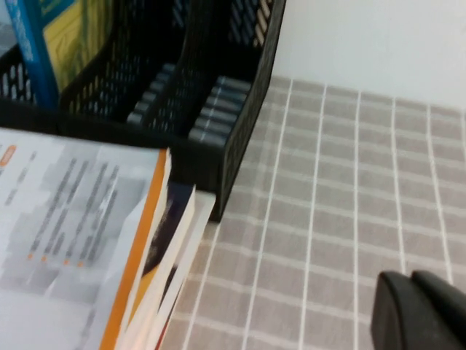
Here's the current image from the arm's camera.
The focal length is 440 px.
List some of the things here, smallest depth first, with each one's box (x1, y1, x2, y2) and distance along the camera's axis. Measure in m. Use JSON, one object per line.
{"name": "white book", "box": [0, 128, 171, 350], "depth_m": 0.287}
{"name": "white book", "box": [132, 192, 216, 350], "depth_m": 0.411}
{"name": "black plastic basket", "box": [0, 0, 285, 221], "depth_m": 0.537}

